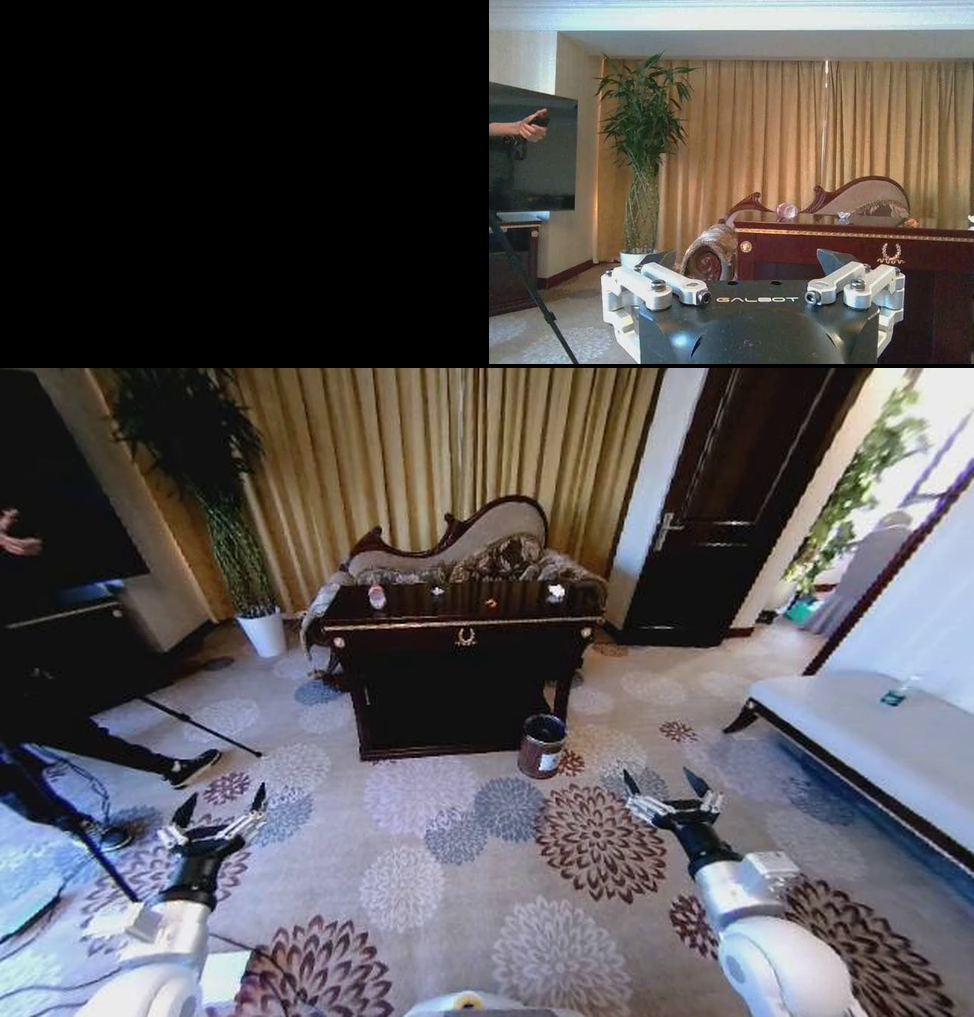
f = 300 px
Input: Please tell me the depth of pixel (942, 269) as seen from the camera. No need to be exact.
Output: approximately 1.1 m
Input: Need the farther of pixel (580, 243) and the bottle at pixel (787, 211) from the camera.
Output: pixel (580, 243)
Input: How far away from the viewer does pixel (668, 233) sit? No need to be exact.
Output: approximately 3.3 m
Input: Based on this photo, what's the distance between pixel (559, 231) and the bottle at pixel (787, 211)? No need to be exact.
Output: approximately 2.4 m
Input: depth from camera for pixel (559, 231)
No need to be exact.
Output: approximately 2.7 m
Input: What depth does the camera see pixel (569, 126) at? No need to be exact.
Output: approximately 2.5 m
